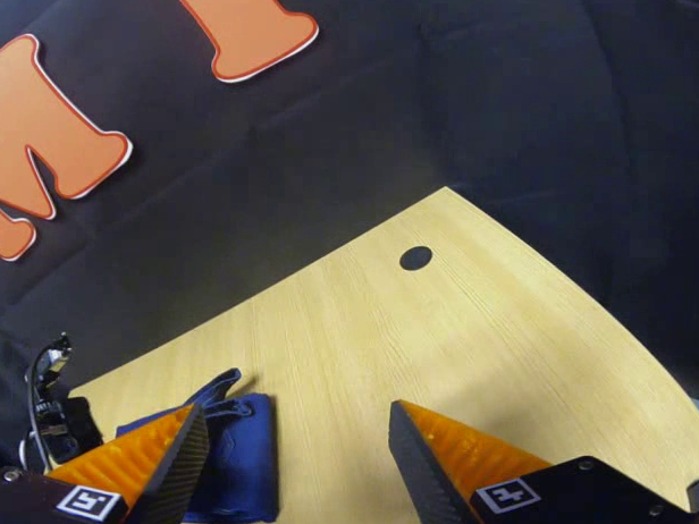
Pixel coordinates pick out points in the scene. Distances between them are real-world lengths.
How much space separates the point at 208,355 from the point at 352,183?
0.437 m

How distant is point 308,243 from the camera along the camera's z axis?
0.642 metres

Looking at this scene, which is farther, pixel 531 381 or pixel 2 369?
pixel 2 369

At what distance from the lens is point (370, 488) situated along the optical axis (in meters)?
0.342

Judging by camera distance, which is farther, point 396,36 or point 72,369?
point 72,369

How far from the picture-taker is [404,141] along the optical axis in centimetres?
57.6

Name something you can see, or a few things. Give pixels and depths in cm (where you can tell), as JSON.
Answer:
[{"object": "cable", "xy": [35, 385]}, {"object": "jeans", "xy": [239, 458], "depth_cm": 36.9}]

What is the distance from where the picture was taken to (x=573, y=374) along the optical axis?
1.137 feet

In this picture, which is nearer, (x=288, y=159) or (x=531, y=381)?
(x=531, y=381)

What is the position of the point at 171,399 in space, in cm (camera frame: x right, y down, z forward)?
(-31.2, 29.0, 56.2)

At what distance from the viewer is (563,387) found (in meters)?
0.343

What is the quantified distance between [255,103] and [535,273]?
1.582ft

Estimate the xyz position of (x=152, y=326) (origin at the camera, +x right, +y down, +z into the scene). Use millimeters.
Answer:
(-388, 149, 641)

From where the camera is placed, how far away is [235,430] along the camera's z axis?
406mm

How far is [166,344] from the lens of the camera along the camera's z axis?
2.241ft

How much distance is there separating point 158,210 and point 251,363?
0.324 metres

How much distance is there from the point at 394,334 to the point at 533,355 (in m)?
0.201

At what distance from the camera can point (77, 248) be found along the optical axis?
0.491m
